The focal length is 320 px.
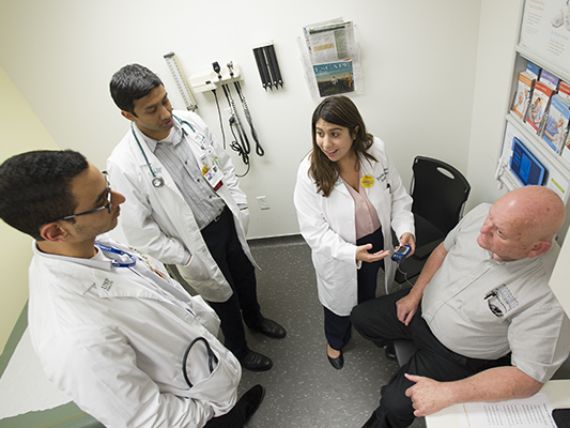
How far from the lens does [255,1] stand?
182cm

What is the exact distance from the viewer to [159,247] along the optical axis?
1570mm

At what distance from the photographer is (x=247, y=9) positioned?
6.07ft

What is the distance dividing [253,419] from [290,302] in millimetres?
805

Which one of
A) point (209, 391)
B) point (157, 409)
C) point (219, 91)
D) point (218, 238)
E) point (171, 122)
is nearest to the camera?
point (157, 409)

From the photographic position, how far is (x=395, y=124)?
7.13 ft

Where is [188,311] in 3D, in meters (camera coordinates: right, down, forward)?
(-0.38, 0.38, 1.25)

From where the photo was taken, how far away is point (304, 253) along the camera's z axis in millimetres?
2795

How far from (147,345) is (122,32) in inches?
74.7

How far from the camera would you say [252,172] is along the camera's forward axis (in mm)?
2550

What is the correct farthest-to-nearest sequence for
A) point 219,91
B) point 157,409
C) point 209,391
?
point 219,91
point 209,391
point 157,409

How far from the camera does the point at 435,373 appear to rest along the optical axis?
1319 mm

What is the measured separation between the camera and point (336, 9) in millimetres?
1809

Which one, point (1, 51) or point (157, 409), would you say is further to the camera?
point (1, 51)

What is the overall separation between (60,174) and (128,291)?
0.40 meters

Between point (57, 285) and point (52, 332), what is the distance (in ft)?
0.42

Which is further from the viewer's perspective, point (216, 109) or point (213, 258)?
point (216, 109)

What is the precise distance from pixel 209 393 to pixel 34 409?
835 millimetres

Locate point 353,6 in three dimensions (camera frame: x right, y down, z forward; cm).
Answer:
(38, -115, 180)

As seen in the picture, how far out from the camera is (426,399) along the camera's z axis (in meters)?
1.13

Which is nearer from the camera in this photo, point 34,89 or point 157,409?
point 157,409

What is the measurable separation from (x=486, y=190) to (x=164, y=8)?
218 centimetres

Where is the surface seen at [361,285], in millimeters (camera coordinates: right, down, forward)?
(424, 393, 1791)
